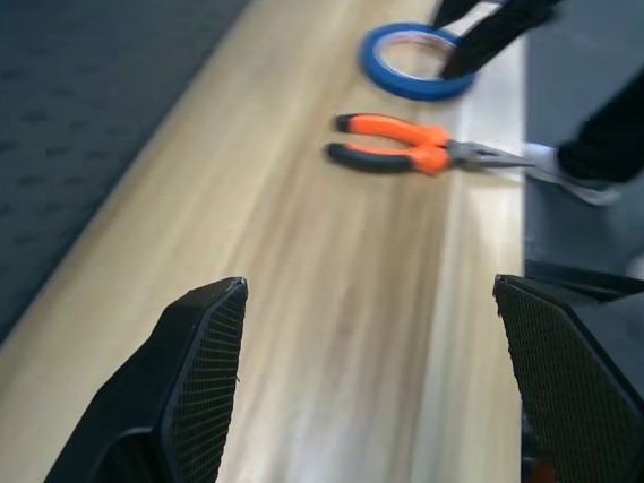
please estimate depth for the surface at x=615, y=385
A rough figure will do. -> 6 centimeters
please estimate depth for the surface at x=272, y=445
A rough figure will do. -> 22 centimeters
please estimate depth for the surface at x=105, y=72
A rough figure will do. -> 28 centimeters
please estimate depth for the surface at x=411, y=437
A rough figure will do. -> 22 centimeters
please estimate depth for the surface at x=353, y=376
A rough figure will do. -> 24 centimeters
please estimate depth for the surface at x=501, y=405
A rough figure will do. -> 23 centimeters
